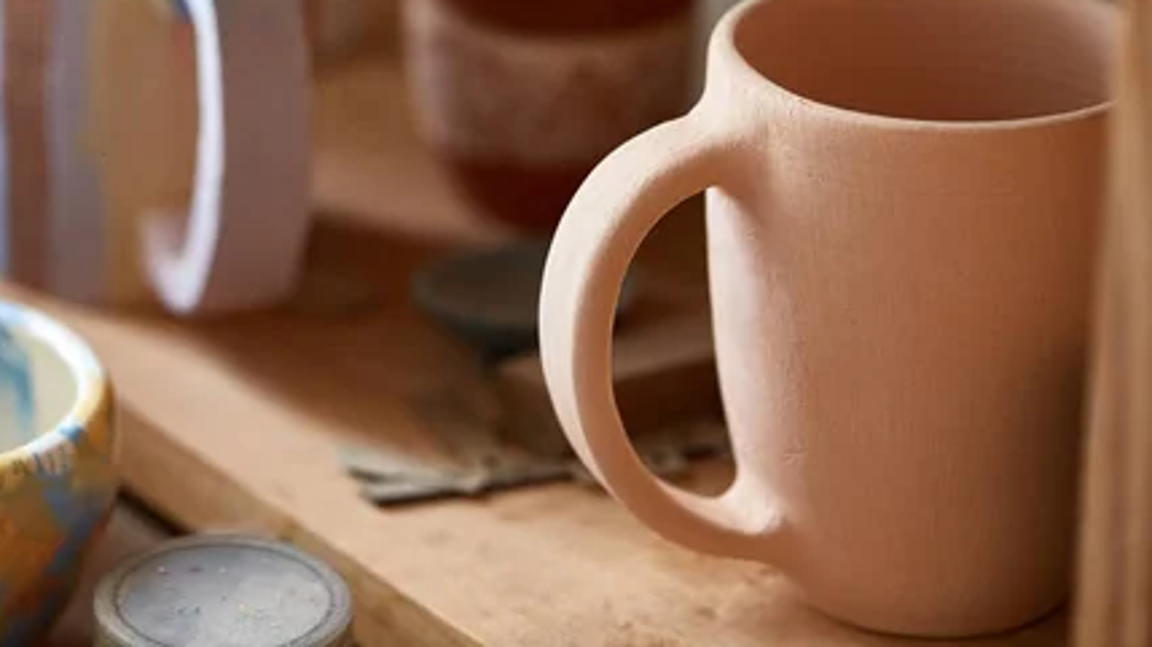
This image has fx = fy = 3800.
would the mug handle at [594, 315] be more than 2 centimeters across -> yes
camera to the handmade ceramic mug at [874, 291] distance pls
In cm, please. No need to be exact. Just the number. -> 67
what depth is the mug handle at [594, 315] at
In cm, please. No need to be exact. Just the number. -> 67
